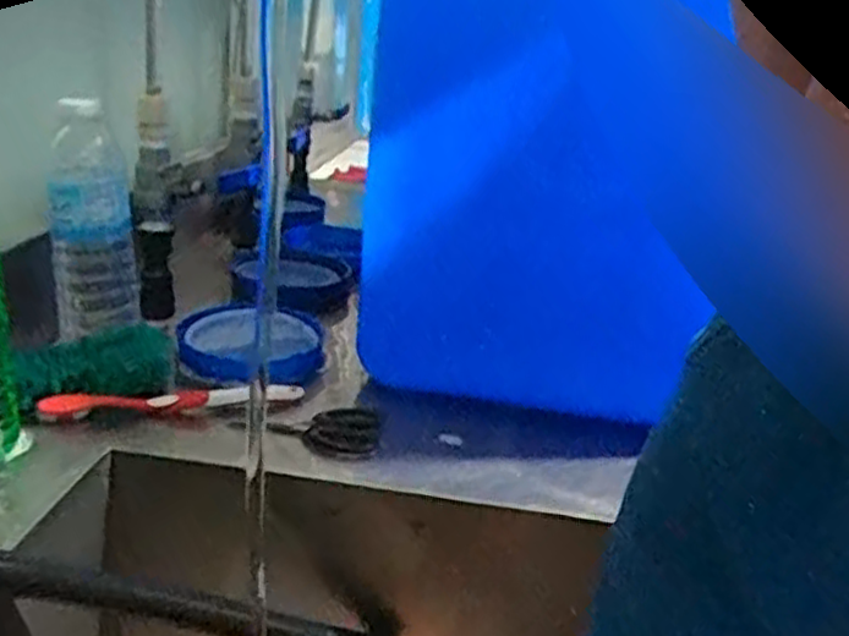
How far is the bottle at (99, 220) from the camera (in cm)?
67.6
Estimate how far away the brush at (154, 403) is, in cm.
63.2
